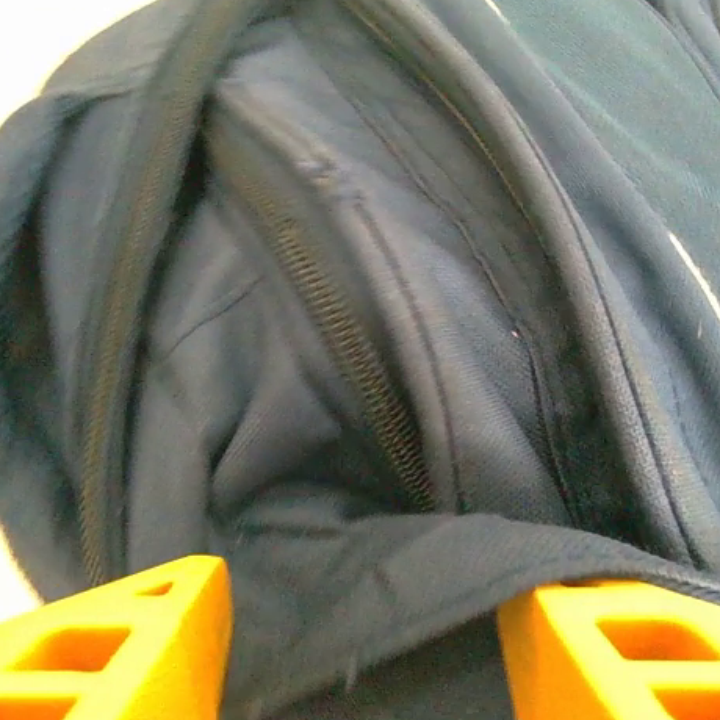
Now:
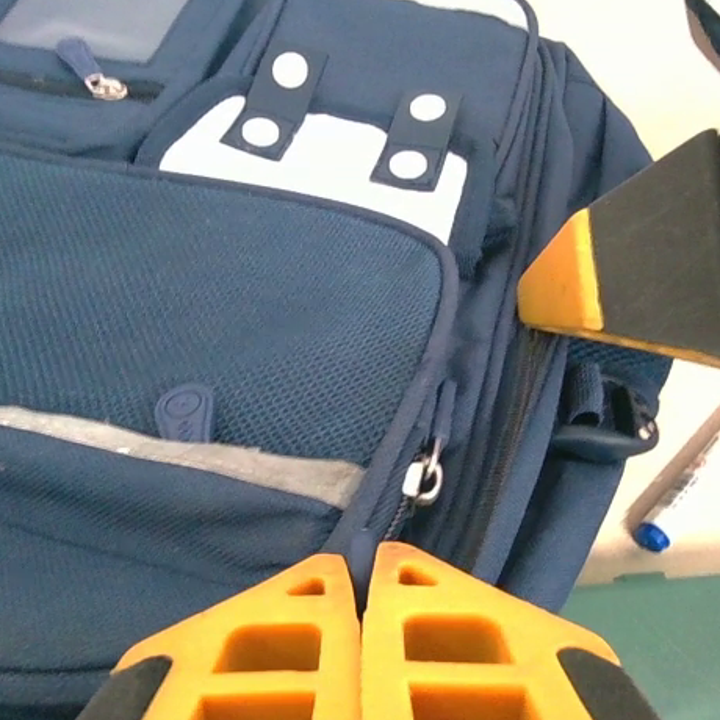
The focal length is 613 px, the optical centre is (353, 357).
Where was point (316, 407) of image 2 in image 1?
out of view
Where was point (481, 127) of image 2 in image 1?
out of view
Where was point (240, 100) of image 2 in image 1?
out of view
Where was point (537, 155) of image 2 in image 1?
out of view
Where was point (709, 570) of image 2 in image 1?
out of view
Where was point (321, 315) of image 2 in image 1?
out of view
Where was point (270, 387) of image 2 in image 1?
out of view
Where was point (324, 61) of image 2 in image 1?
out of view
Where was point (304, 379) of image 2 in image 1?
out of view
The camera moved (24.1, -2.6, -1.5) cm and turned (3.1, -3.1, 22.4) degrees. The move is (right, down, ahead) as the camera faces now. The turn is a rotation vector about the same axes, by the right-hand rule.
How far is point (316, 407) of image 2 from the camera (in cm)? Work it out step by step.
In image 1: out of view, so can't triangulate
Depth ~ 15.8 cm
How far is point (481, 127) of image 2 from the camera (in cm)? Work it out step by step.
In image 1: out of view, so can't triangulate
Depth ~ 25.9 cm
